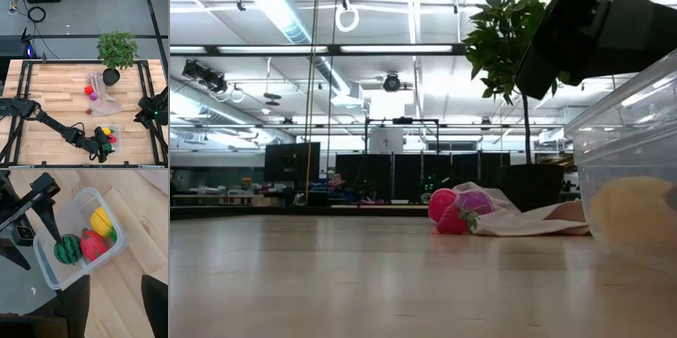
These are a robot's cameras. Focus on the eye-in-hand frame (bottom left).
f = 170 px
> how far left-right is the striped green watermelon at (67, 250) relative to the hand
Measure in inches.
Should be 3.2 inches to the left.
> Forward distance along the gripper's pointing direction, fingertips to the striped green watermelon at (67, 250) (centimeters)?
The striped green watermelon at (67, 250) is 21.9 centimeters ahead.
